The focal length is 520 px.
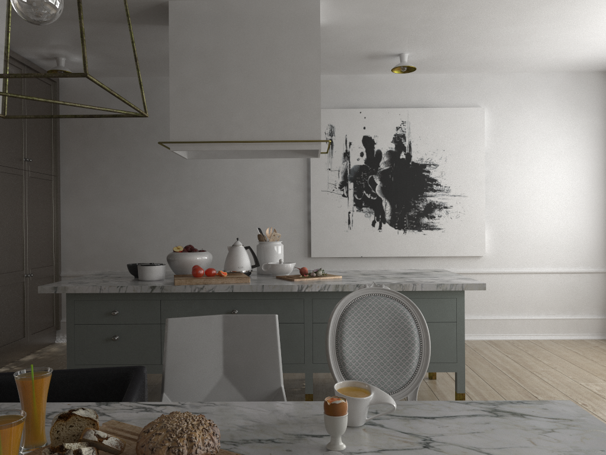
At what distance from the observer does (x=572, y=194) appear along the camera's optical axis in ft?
15.4

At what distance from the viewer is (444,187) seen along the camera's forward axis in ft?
15.3

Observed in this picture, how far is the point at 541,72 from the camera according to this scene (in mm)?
4680

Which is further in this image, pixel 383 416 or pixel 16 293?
pixel 16 293

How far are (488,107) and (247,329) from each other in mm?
3744

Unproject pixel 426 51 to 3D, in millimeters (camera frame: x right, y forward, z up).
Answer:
(962, 4073, 1366)

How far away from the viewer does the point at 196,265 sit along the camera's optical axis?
2.95 metres

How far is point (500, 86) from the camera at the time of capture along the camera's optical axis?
4.68m

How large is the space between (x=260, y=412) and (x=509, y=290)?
394 centimetres

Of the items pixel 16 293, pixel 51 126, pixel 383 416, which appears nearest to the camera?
pixel 383 416

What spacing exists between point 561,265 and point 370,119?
2145 mm

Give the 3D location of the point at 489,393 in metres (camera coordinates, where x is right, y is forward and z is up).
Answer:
(1.14, 3.19, -1.01)

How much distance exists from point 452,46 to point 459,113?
2.65 ft

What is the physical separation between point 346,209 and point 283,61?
1.83m

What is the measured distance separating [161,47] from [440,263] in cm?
294

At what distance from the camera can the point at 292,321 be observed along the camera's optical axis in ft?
9.35

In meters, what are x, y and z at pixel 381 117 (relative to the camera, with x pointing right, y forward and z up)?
(0.70, 4.65, 0.97)

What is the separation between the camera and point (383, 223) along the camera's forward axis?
4661 mm

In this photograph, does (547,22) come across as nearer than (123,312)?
No

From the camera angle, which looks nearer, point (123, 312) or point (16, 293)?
point (123, 312)

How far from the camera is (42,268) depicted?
444cm

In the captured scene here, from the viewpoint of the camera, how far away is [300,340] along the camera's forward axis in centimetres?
285

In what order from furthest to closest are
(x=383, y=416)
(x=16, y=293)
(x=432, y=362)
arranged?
(x=16, y=293) > (x=432, y=362) > (x=383, y=416)
